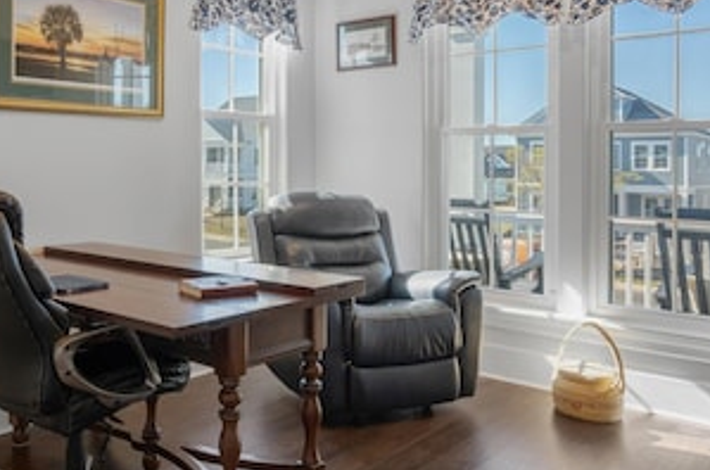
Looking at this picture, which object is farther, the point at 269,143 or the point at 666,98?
the point at 269,143

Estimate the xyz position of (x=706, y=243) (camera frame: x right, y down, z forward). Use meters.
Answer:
(1.61, 0.01, 3.74)

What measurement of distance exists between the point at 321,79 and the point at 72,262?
2.41m

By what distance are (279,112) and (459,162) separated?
1.16 meters

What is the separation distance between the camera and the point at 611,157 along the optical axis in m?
3.91

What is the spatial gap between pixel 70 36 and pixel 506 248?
2.62m

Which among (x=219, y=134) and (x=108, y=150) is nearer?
(x=108, y=150)

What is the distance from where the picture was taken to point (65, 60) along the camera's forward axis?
315 centimetres

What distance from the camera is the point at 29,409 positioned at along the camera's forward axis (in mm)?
1991

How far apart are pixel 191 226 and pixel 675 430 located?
2473 mm

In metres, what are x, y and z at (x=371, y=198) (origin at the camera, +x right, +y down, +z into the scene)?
(0.08, -0.25, 4.62)

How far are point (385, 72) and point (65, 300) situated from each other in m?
2.89

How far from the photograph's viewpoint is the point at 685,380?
3.74 m

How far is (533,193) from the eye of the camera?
416 centimetres

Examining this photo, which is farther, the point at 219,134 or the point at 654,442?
the point at 219,134

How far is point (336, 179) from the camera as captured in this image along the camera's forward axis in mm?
4736

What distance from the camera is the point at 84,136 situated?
3288mm

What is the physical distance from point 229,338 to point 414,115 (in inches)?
104

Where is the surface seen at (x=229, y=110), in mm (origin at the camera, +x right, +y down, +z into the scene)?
(-760, -746, 4185)

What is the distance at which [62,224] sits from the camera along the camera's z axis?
3.22 m

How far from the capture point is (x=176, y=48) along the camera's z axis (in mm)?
3728
